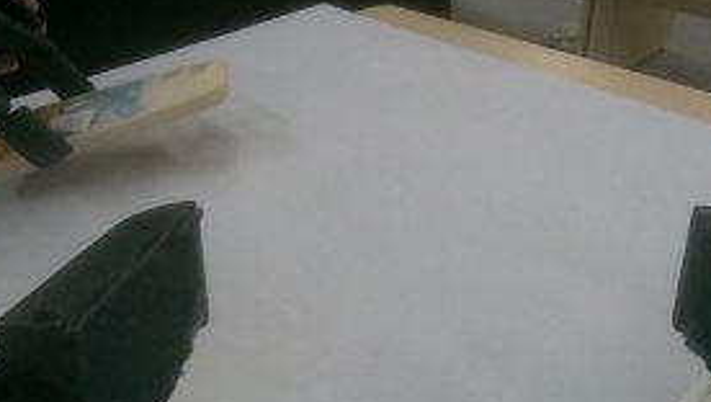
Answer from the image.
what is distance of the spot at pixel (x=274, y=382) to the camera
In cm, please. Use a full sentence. The depth of the spot at pixel (x=274, y=382) is 24.5 cm.
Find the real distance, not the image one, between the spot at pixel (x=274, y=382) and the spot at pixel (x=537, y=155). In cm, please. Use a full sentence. Measured in 3D, the distance from the spot at pixel (x=274, y=382) to the spot at pixel (x=537, y=155) is 23.2 cm.
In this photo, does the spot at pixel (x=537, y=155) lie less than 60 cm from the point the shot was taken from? Yes
